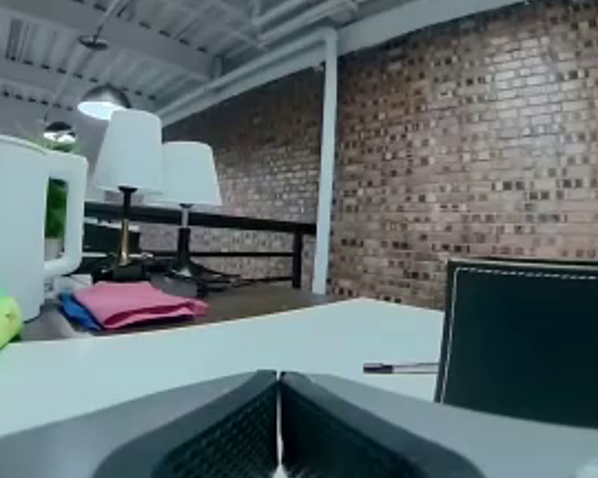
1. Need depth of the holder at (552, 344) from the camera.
0.5 ft
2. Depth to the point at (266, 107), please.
11.3 ft
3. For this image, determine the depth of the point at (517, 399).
0.5 ft
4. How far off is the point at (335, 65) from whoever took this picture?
9.0 ft
